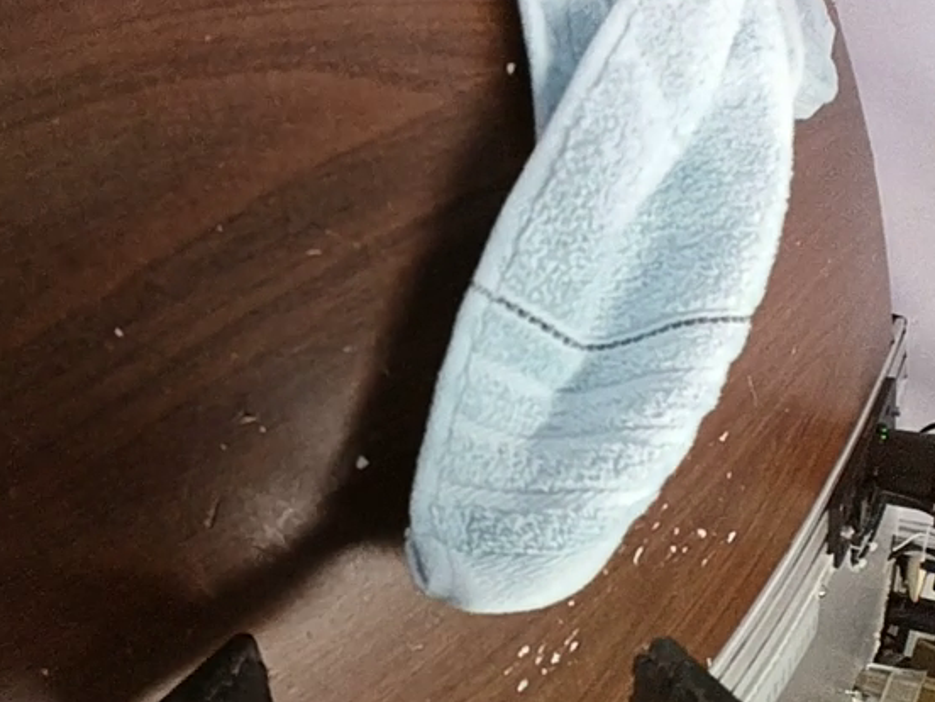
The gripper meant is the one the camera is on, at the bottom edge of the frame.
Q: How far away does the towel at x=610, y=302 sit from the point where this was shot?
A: 14.2cm.
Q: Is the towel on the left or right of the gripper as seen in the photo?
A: Right.
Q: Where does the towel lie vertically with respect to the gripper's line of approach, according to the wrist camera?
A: 4.5cm up.
